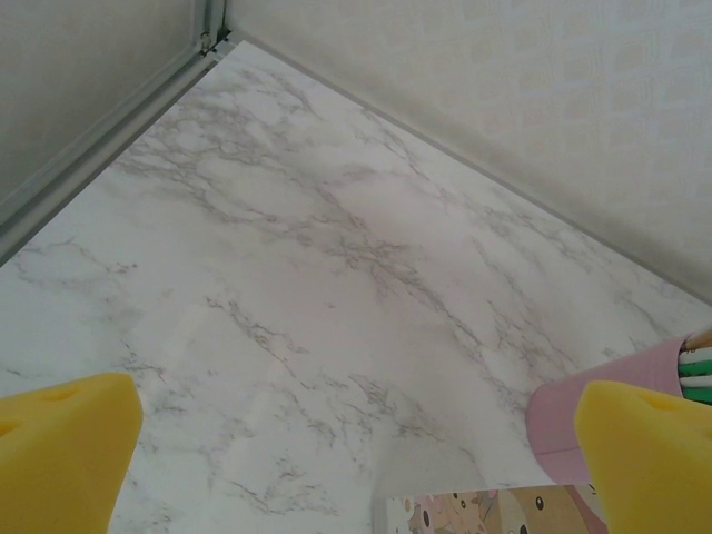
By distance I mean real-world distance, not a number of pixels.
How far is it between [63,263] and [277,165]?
218 mm

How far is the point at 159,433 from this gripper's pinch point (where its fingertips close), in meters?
0.271

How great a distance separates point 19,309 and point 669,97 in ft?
2.050

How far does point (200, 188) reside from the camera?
416 millimetres

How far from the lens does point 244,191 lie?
0.431 metres

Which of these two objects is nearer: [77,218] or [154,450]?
[154,450]

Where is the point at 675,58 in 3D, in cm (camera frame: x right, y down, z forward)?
(31.4, -20.3, 41.8)

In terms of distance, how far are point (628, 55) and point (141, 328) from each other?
0.521m

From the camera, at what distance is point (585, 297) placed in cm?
52.7

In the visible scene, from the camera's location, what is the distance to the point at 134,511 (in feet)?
0.928

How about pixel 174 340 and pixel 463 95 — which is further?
pixel 463 95

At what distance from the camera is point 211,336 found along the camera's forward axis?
1.161ft

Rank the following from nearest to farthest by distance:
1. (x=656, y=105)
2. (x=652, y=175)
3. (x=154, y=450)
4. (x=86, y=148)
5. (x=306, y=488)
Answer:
(x=154, y=450), (x=306, y=488), (x=86, y=148), (x=656, y=105), (x=652, y=175)

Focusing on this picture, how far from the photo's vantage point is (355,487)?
33.6 centimetres

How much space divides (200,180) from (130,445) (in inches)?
14.28

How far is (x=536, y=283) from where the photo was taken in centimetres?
50.9

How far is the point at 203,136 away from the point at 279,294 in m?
0.191

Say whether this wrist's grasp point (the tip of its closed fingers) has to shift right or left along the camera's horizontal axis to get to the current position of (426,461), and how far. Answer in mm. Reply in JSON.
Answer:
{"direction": "right", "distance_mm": 61}

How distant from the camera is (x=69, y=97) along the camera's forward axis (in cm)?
39.7

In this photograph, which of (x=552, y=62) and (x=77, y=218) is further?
(x=552, y=62)

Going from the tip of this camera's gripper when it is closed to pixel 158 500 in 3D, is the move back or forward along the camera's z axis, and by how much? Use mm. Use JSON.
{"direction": "forward", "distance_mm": 195}

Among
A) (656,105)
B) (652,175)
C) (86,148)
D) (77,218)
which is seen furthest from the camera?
(652,175)

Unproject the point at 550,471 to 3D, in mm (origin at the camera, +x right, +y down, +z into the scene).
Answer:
(179, 186, 391)

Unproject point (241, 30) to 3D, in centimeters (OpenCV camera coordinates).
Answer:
(-14.7, -30.9, 56.4)

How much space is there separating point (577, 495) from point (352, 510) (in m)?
0.211

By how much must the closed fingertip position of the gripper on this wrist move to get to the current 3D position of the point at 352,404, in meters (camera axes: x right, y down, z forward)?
(-0.003, 0.087, 0.271)

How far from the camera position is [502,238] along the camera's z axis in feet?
1.724
